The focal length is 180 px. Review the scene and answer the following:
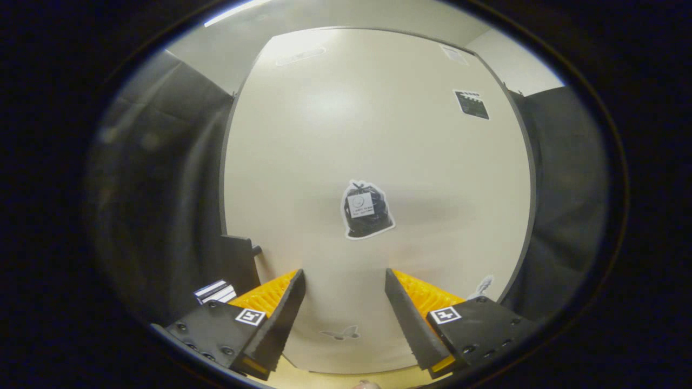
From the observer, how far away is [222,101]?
581 mm

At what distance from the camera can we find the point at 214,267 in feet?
1.789

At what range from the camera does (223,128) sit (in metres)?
0.638

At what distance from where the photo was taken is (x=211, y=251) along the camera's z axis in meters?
0.555

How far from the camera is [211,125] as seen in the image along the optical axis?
21.91 inches
